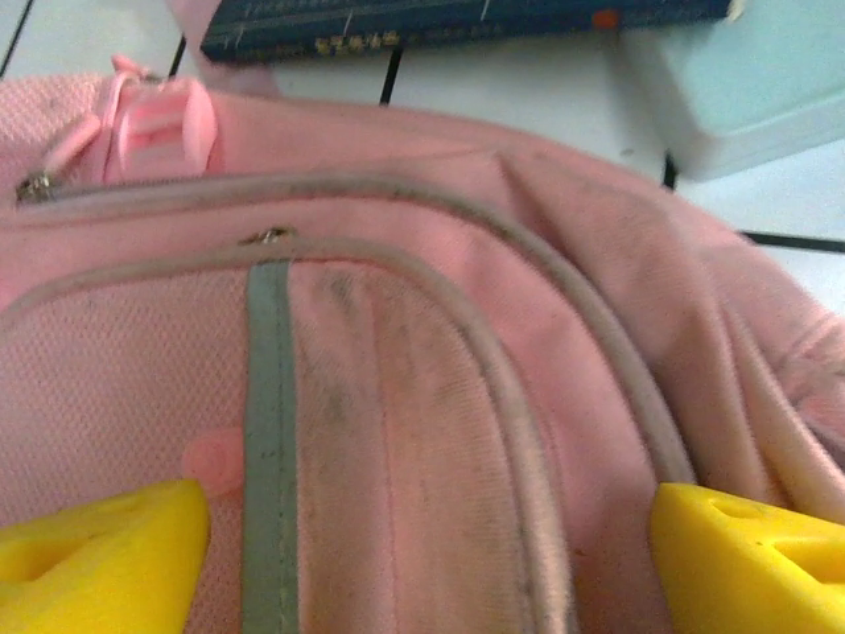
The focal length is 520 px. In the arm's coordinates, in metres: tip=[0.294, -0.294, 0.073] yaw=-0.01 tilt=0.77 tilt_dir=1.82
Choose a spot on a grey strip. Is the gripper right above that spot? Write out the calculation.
Grey strip: at (268, 571)
Where the gripper would land: (427, 510)
Offset right in the picture: about -0.029 m
Offset up in the picture: about -0.010 m
Picture right, in the arm's axes = (cos(yaw), sin(yaw)) = (cos(-0.01), sin(-0.01)) = (1.000, -0.010)
Picture up, in the arm's axes = (-sin(yaw), cos(yaw)) = (0.010, 1.000)
Move = offset right * picture right + offset up * picture up = -0.029 * (1.000, -0.010) + (-0.010) * (0.010, 1.000) = (-0.029, -0.010) m
Goal = tip + move = (0.294, -0.294) + (-0.029, -0.010) = (0.265, -0.304) m
Distance to move = sqrt((-0.029)^2 + (-0.010)^2) = 0.031 m
Lined up (within 0.02 m)? 0.031 >= 0.02, so no
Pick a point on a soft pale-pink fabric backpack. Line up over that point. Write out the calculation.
Soft pale-pink fabric backpack: at (429, 344)
Where the gripper would land: (427, 510)
Offset right in the picture: about 0.001 m
Offset up in the picture: about 0.030 m
Picture right, in the arm's axes = (cos(yaw), sin(yaw)) = (cos(-0.01), sin(-0.01)) = (1.000, -0.010)
Picture up, in the arm's axes = (-sin(yaw), cos(yaw)) = (0.010, 1.000)
Move = offset right * picture right + offset up * picture up = 0.001 * (1.000, -0.010) + 0.030 * (0.010, 1.000) = (0.001, 0.030) m
Goal = tip + move = (0.294, -0.294) + (0.001, 0.030) = (0.295, -0.264) m
Distance to move = sqrt(0.001^2 + 0.030^2) = 0.030 m
Already lined up (within 0.02 m)? 0.030 >= 0.02, so no
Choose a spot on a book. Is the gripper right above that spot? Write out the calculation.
Book: at (247, 32)
Where the gripper would land: (427, 510)
Offset right in the picture: about -0.081 m
Offset up in the picture: about 0.165 m
Picture right, in the arm's axes = (cos(yaw), sin(yaw)) = (cos(-0.01), sin(-0.01)) = (1.000, -0.010)
Picture up, in the arm's axes = (-sin(yaw), cos(yaw)) = (0.010, 1.000)
Move = offset right * picture right + offset up * picture up = -0.081 * (1.000, -0.010) + 0.165 * (0.010, 1.000) = (-0.079, 0.166) m
Goal = tip + move = (0.294, -0.294) + (-0.079, 0.166) = (0.215, -0.128) m
Distance to move = sqrt((-0.079)^2 + 0.166^2) = 0.184 m
Lined up (within 0.02 m)? 0.184 >= 0.02, so no
